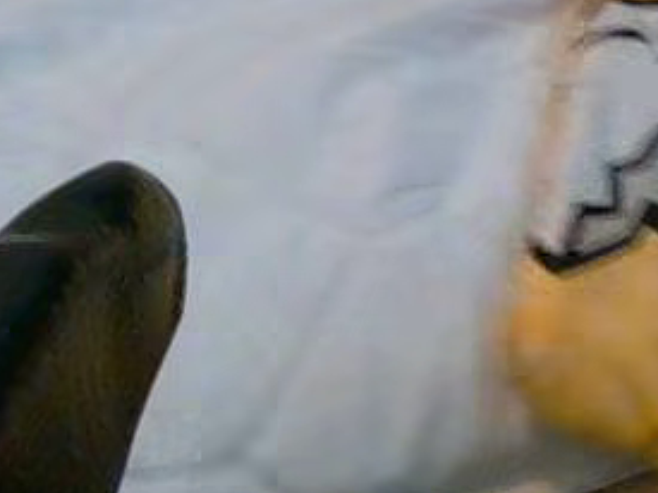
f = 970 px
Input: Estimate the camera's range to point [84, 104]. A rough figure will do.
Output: 39 centimetres.
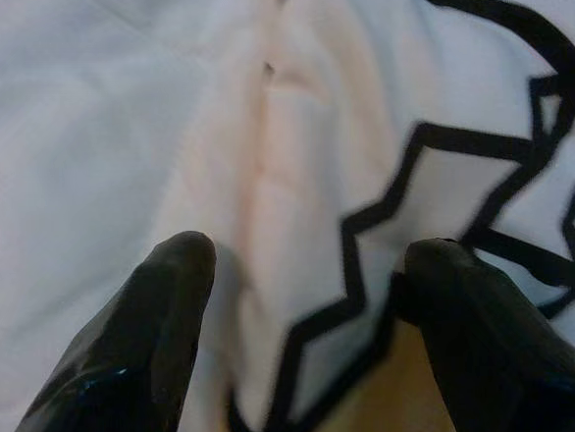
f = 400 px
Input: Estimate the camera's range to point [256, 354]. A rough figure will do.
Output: 10 centimetres.
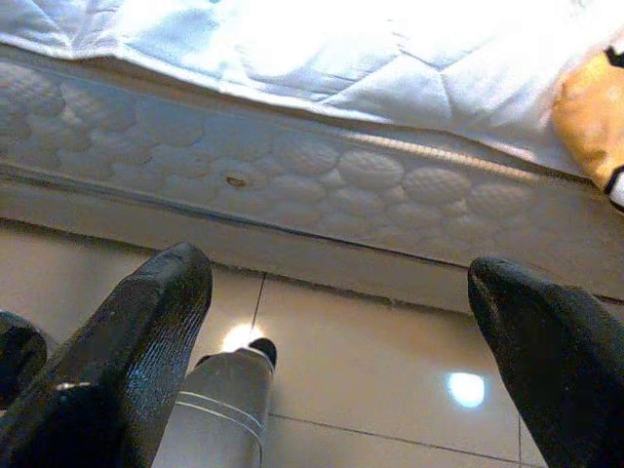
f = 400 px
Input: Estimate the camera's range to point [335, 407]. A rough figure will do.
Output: 71 centimetres.
